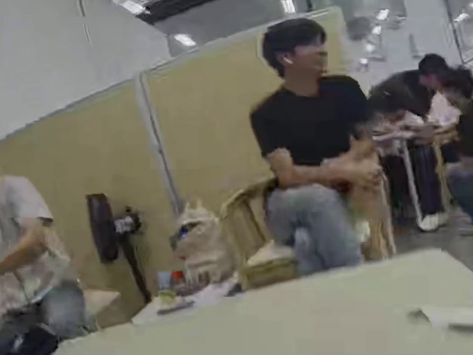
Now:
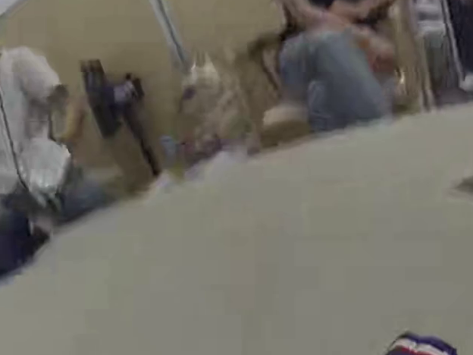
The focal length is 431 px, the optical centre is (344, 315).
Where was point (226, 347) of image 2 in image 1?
out of view
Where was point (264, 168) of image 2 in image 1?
[249, 301]
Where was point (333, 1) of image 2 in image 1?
[314, 161]
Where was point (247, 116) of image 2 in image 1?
[234, 256]
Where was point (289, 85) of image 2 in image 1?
[275, 232]
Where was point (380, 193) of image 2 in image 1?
[354, 324]
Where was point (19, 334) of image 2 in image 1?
out of view
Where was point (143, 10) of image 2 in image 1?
[145, 151]
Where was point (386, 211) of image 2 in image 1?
[358, 336]
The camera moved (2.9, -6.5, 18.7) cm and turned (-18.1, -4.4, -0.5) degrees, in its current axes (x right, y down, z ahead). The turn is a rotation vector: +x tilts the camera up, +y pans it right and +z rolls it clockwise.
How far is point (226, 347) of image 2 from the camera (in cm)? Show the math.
In image 1: out of view, so can't triangulate
Estimated depth ≈ 37.9 cm
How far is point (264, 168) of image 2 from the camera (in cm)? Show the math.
In image 1: (249, 301)
Lens distortion: too large to triangulate
Estimated depth ≈ 77.1 cm
